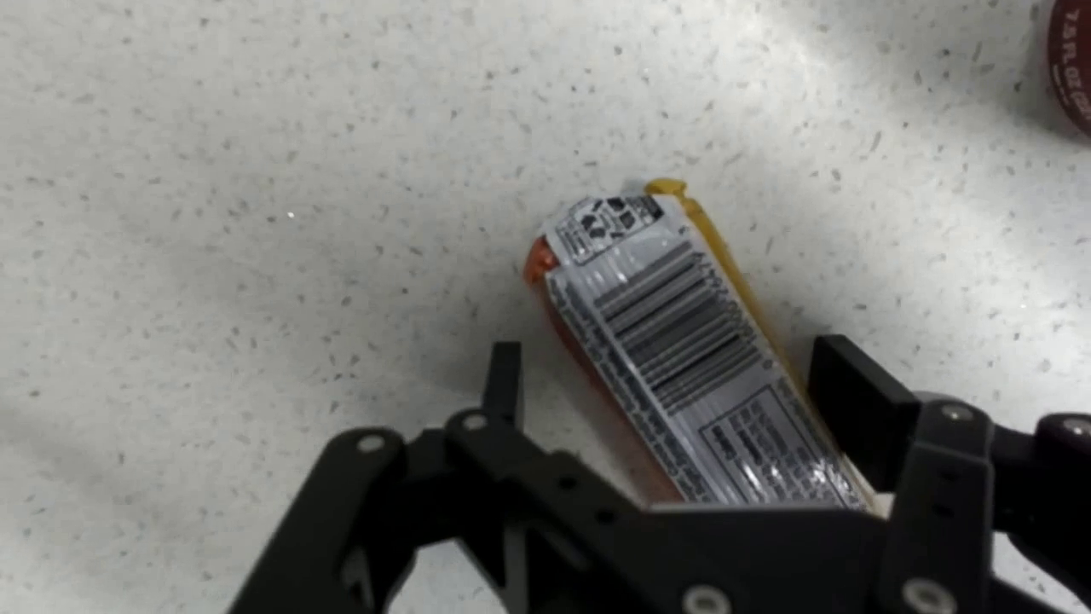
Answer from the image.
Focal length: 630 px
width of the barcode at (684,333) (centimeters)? Around 2.8 cm.
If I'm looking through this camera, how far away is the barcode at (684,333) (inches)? Around 5.9 in.
